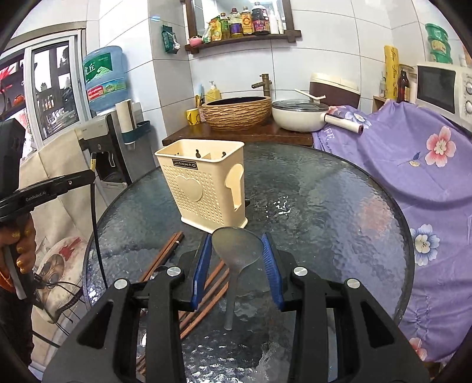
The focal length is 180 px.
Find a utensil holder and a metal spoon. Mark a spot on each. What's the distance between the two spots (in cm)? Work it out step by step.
Utensil holder: at (203, 172), depth ~ 24.9 cm
Metal spoon: at (238, 247), depth ~ 15.1 cm
Gap in the image plane ~ 8.8 cm
Depth gap = 24.9 - 15.1 = 9.8 cm
Distance = sqrt(gap in the image plane**2 + depth gap**2) = sqrt(8.8**2 + 9.8**2) = 13.2 cm
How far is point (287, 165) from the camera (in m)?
0.53
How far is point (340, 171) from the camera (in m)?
0.47
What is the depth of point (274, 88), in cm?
104.5
